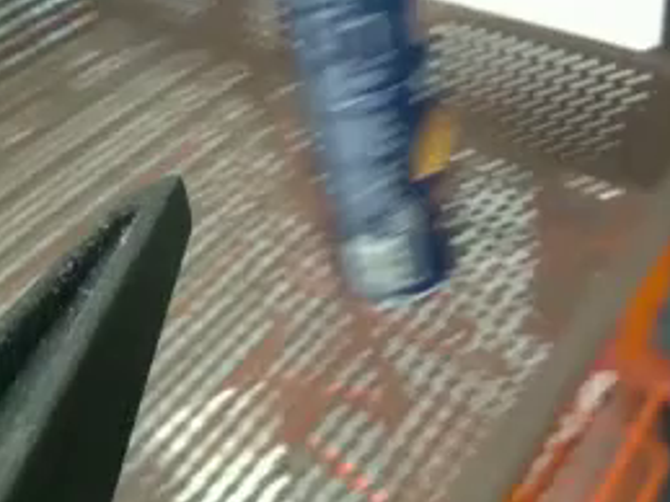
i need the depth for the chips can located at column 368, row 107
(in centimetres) The camera is 36.7 cm from the chips can located at column 368, row 107.
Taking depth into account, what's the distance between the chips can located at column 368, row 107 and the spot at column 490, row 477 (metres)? Roughly 0.162 m in a straight line.
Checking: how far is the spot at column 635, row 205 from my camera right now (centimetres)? 48.8 cm, roughly.
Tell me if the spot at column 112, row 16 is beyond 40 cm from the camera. yes
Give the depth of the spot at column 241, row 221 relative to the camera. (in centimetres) The depth is 55.6 cm.
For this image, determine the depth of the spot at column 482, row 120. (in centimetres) About 54.7 cm from the camera.
